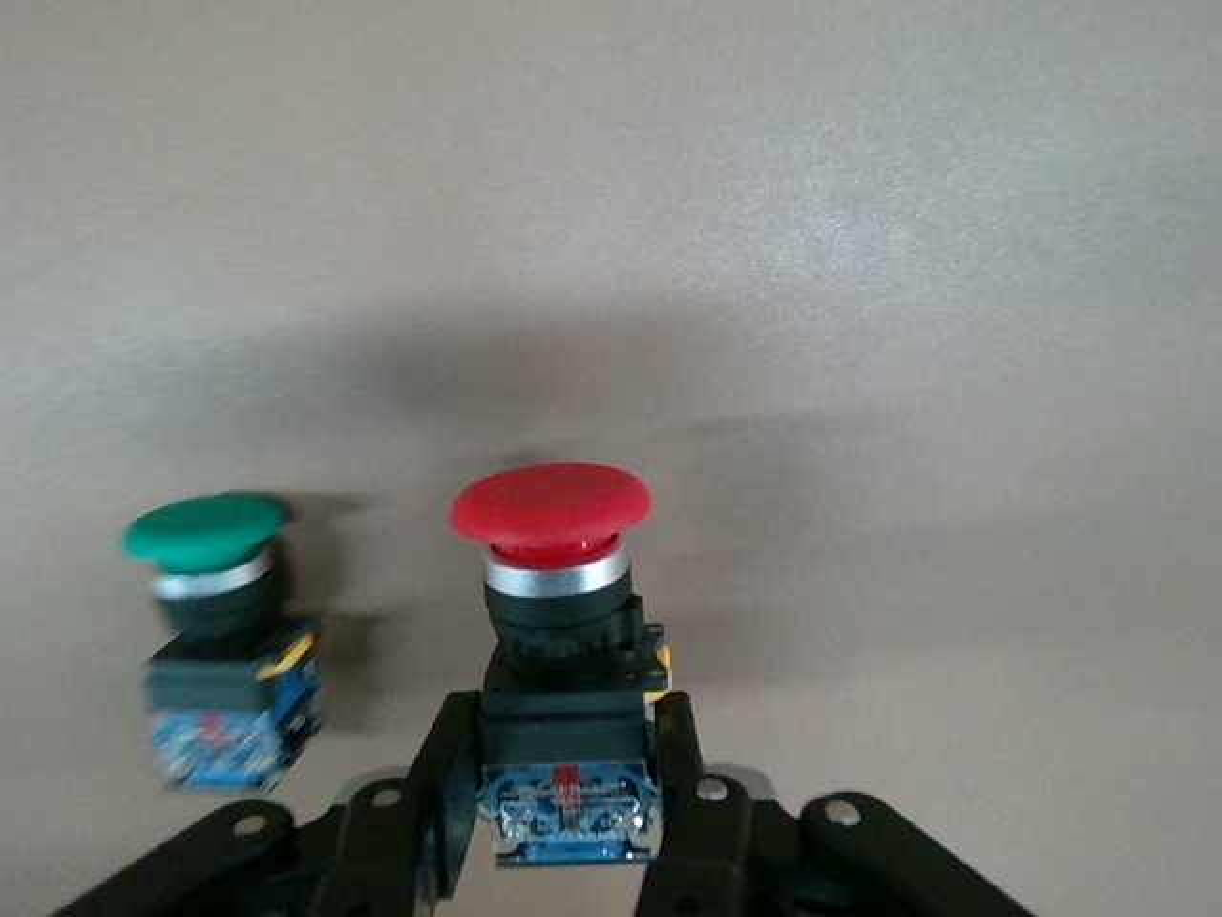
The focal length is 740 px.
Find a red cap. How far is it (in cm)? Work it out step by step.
Location: (548, 516)
Endpoints: (451, 515), (644, 515)
Size in the image = 644 − 451 = 193 px
Actual size ≈ 3.8 cm
Distance from the camera = focal length × actual size ÷ size in the image = 740 × 3.8 ÷ 193 = 14.6 cm
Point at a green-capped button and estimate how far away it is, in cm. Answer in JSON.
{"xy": [214, 533], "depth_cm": 19.4}
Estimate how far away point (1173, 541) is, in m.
0.202
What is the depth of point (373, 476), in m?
0.213
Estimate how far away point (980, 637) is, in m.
0.212
